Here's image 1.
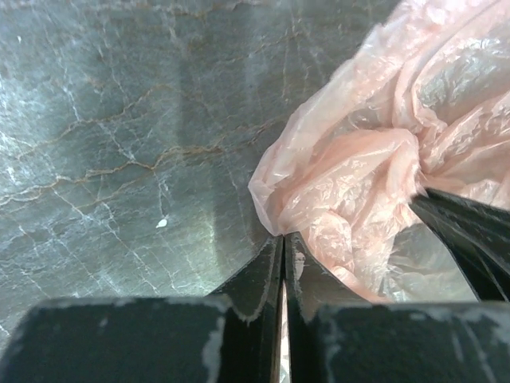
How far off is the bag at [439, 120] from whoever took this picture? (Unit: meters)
0.180 metres.

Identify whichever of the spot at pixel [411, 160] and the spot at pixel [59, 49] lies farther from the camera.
The spot at pixel [411, 160].

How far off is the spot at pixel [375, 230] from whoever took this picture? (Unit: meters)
0.182 metres.

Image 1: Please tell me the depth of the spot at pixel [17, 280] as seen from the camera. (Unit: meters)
0.140 metres.

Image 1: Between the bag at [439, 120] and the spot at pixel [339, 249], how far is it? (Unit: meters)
0.091 metres.

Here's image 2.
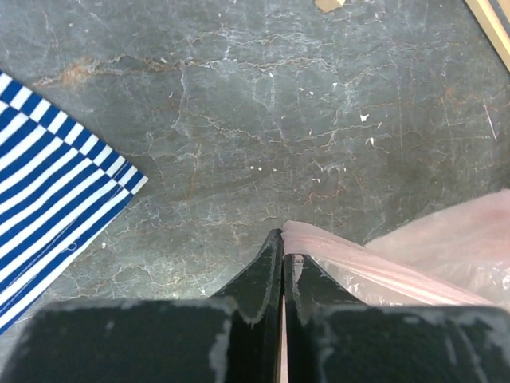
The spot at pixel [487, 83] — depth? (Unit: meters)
0.403 metres.

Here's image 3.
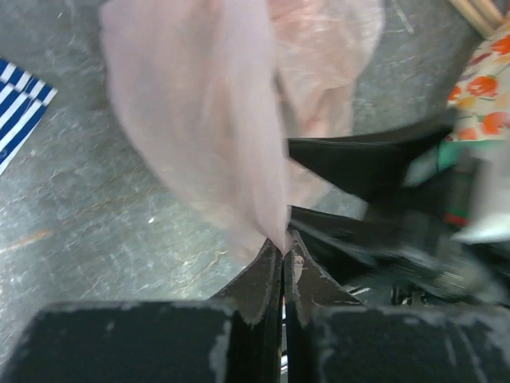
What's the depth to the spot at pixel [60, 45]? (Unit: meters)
0.276 metres.

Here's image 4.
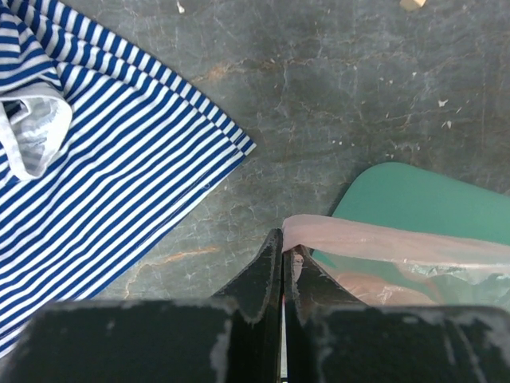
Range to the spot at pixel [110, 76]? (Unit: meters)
0.286 metres.

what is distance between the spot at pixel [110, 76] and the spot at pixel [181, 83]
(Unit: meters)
0.054 metres.

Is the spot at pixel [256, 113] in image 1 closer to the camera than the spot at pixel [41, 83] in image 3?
Yes.

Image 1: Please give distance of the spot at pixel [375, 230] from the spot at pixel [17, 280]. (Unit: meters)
0.162 metres.

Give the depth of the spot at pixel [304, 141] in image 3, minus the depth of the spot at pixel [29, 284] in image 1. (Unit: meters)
0.096 metres.

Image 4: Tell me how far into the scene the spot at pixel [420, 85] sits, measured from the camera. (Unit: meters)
0.332 metres.

